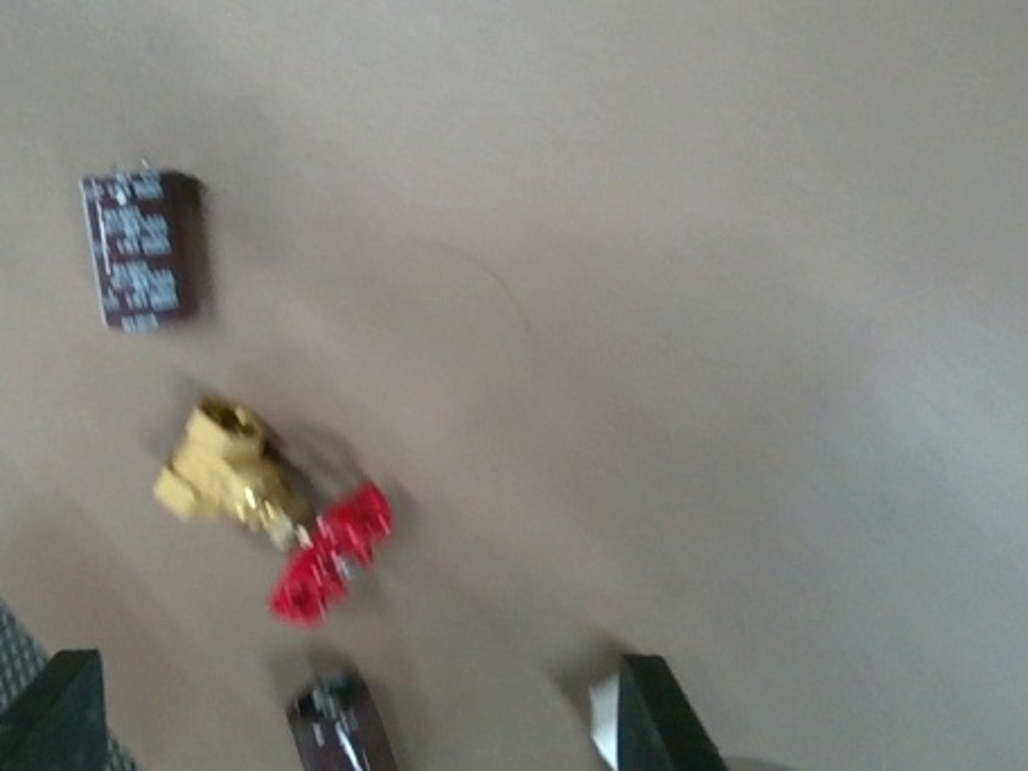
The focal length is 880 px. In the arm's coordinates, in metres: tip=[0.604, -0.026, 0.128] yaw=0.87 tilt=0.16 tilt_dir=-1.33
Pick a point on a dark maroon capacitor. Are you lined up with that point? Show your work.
Dark maroon capacitor: pixel (346, 754)
Where the gripper would land: (422, 468)
Offset right in the image ≈ -0.027 m
Offset up in the image ≈ -0.097 m
Image right, in the arm's axes = (cos(yaw), sin(yaw)) = (cos(0.87), sin(0.87)) = (0.645, 0.764)
Image up, in the arm's axes = (-sin(yaw), cos(yaw)) = (-0.764, 0.645)
Move = offset right · image right + offset up · image up = -0.027 · (0.645, 0.764) + (-0.097) · (-0.764, 0.645) = (0.057, -0.083) m
Goal = tip + move = (0.604, -0.026) + (0.057, -0.083) = (0.661, -0.109) m
Distance to move = √(0.057² + (-0.083)²) = 0.101 m
Lined up (within 0.02 m)? 0.101 ≥ 0.02, so no
